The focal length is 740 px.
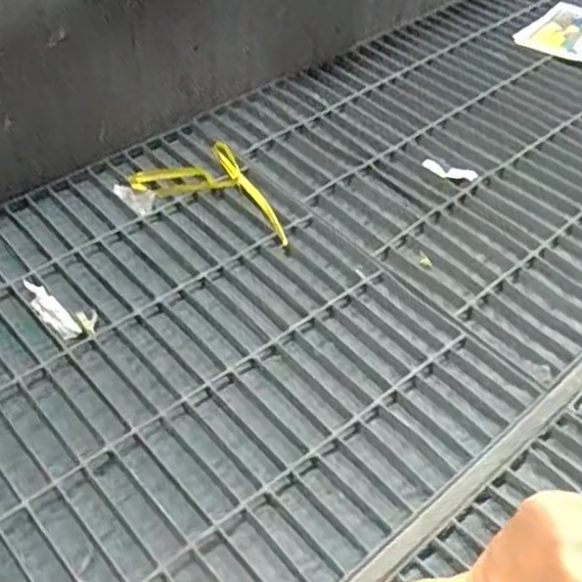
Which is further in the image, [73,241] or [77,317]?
[73,241]

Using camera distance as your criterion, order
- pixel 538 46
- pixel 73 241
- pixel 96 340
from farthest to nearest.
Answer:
pixel 538 46
pixel 73 241
pixel 96 340

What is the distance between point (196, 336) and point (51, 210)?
388 mm

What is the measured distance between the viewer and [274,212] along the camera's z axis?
142.2 centimetres

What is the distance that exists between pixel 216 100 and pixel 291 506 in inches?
35.34

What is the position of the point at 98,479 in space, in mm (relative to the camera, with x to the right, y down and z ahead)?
(-263, 257, 1013)

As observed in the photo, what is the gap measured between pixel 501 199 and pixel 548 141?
7.82 inches

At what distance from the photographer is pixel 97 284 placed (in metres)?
1.27

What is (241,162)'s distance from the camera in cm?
148.5

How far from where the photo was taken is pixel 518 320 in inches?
50.30

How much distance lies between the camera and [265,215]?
4.665ft

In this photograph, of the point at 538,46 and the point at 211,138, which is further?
the point at 538,46

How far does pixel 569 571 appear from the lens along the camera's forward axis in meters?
0.26

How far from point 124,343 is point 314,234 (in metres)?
0.42

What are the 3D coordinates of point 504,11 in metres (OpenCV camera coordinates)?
(0.576, -0.753, 1.988)

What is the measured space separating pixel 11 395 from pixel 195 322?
31.0 centimetres

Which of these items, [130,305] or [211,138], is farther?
[211,138]

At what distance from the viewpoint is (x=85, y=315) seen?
119.5 centimetres

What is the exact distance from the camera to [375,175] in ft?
4.96

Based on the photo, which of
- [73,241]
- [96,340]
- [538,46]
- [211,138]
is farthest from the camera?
[538,46]

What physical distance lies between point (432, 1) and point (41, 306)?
1.31 meters

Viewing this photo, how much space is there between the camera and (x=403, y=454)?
1.09 m

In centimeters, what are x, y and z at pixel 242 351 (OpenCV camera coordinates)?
(-7.8, 9.7, 119.6)
